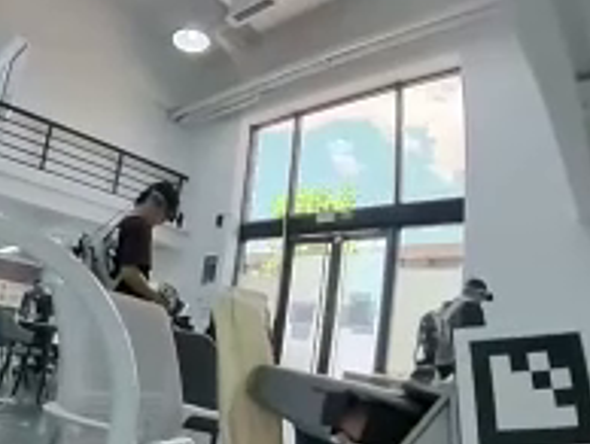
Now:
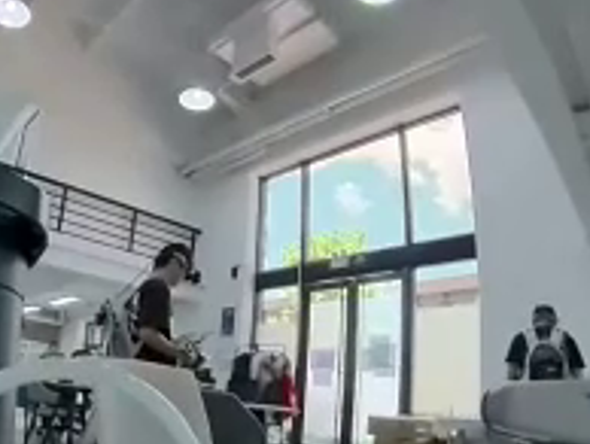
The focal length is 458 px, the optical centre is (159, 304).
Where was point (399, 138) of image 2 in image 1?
[396, 96]
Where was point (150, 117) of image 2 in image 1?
[142, 56]
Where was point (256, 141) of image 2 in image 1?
[250, 88]
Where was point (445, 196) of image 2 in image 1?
[439, 163]
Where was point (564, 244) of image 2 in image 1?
[554, 218]
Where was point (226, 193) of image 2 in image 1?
[216, 139]
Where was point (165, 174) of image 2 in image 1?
[155, 117]
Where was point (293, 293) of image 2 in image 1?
[277, 245]
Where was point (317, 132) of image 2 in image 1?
[313, 83]
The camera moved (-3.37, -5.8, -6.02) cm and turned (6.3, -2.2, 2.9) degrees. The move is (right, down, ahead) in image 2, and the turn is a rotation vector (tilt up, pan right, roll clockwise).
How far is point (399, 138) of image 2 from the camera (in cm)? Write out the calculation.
In image 1: (396, 96)
Lens distortion: too large to triangulate
Depth by eye ≈ 502.9 cm
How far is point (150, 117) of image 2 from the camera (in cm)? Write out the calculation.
In image 1: (142, 56)
Lens distortion: too large to triangulate
Depth by eye ≈ 658.6 cm
